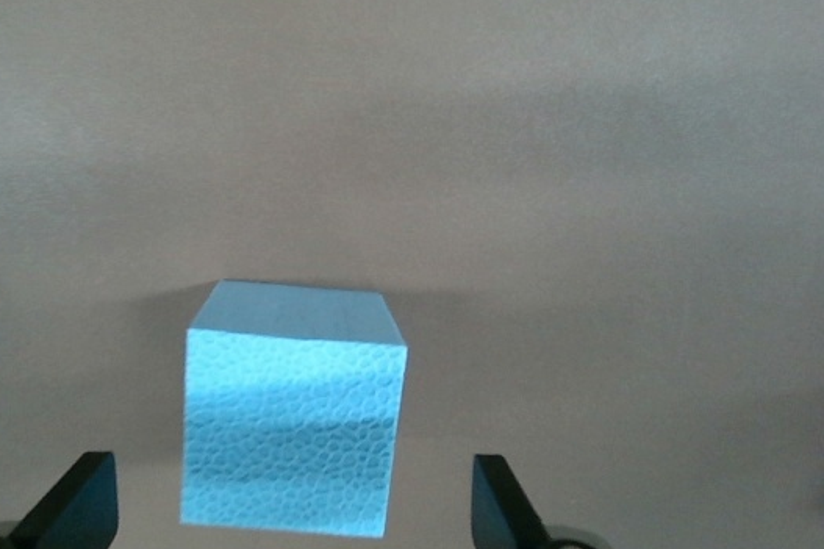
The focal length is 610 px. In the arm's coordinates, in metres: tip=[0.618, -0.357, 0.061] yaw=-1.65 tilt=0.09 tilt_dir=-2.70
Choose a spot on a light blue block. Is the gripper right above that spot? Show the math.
Light blue block: at (290, 412)
Spot straight below the gripper: (294, 478)
Error right in the image ≈ -0.001 m
Error up in the image ≈ 0.020 m
Image right, in the arm's axes = (cos(yaw), sin(yaw)) = (cos(-1.65), sin(-1.65)) = (-0.079, -0.997)
Image up, in the arm's axes = (-sin(yaw), cos(yaw)) = (0.997, -0.079)
Move = error right · image right + error up · image up = -0.001 · (-0.079, -0.997) + 0.020 · (0.997, -0.079) = (0.020, -0.001) m
Target = tip + move = (0.618, -0.357) + (0.020, -0.001) = (0.638, -0.358) m
Length of the move = √(0.020² + (-0.001)²) = 0.02002 m
Lined up (within 0.02 m)? 0.02002 ≥ 0.02, so no
